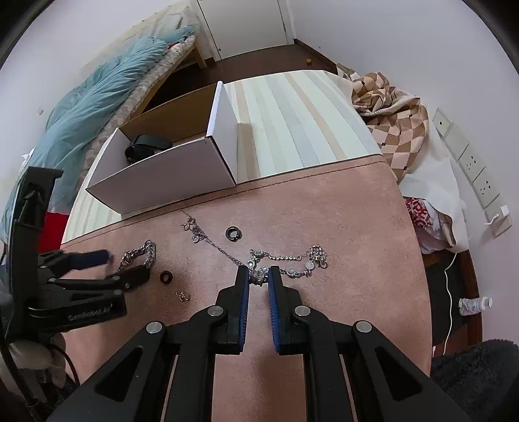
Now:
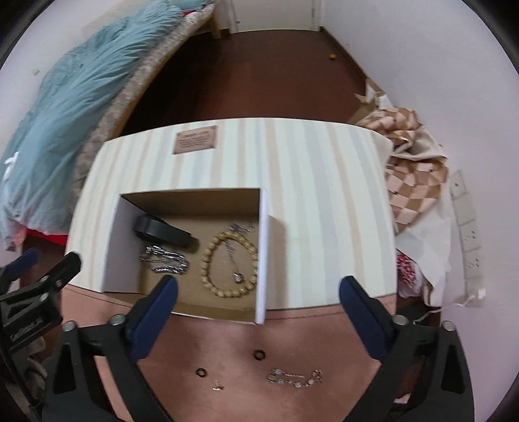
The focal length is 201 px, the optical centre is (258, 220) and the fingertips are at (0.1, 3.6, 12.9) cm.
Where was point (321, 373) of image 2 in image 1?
[321, 251]
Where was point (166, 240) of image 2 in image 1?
[150, 145]
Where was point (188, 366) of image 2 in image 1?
[151, 275]
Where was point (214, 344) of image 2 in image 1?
[182, 235]
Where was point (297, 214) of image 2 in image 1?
[261, 116]
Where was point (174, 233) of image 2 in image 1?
[156, 140]
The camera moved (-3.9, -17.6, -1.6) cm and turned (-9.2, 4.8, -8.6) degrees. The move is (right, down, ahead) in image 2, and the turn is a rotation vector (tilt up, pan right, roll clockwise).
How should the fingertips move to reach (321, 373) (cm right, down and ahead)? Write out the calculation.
Same point in image 1: (321, 251)
Lens distortion: too large to triangulate
Depth: about 17.9 cm
Right of the camera: about 7.5 cm
Down from the camera: about 18.3 cm
Offset = (right, down, depth) - fingertips = (7.5, 18.3, 17.9) - (0.1, 3.6, 12.9) = (7.4, 14.7, 5.0) cm
Would the fingertips close on that exact spot? no
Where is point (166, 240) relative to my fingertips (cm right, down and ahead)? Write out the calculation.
Same point in image 1: (150, 145)
Lens distortion: too large to triangulate
Depth: about 20.8 cm
Right of the camera: about -10.3 cm
Down from the camera: about 2.2 cm
Offset = (right, down, depth) - fingertips = (-10.3, 2.2, 20.8) - (0.1, 3.6, 12.9) = (-10.4, -1.4, 7.9) cm
Would the fingertips close on that exact spot? no
